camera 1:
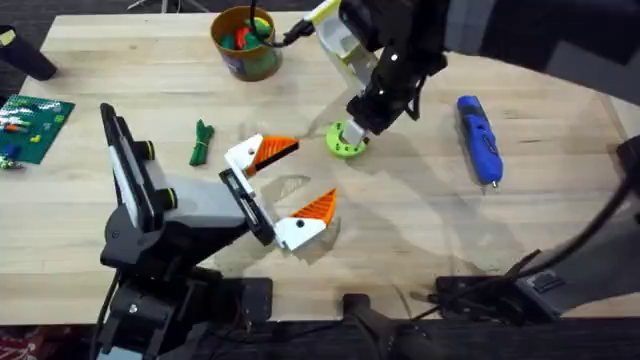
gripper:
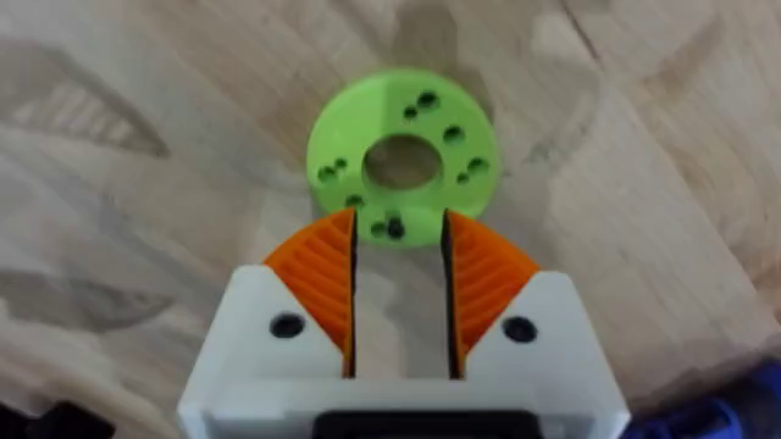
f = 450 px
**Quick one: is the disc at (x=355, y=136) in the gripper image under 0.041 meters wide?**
No

